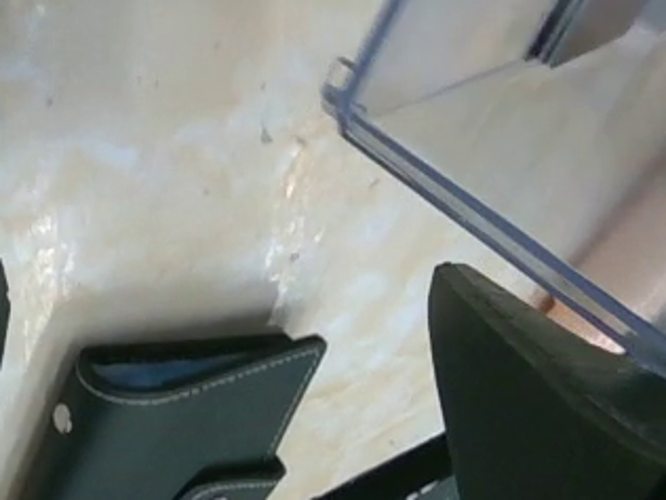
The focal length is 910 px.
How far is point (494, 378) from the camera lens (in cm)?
11.9

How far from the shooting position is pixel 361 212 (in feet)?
0.82

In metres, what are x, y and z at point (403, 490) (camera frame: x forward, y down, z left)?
(0.403, 0.101, -0.028)

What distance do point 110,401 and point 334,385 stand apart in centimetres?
10.7

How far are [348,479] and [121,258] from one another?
0.18 m

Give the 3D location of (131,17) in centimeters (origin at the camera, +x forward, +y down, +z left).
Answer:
(16.3, -4.3, 3.7)

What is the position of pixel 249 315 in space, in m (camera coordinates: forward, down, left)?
(0.247, 0.017, 0.023)

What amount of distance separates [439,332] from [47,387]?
11.0cm

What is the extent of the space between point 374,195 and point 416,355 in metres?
0.09

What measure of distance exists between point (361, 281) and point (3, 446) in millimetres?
110

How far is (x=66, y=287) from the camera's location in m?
0.20

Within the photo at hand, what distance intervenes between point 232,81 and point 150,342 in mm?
75

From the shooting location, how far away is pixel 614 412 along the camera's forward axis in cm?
9.1

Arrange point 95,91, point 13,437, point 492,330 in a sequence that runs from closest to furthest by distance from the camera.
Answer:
1. point 492,330
2. point 95,91
3. point 13,437

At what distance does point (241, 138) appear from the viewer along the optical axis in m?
0.20

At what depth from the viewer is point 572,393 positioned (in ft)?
0.32

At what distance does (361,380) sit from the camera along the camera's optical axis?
0.31m

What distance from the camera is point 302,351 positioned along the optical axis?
0.25 meters

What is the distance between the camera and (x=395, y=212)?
260 mm

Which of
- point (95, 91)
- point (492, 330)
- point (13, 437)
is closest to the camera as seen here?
point (492, 330)

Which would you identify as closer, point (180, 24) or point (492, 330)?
point (492, 330)

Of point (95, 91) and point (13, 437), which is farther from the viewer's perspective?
point (13, 437)
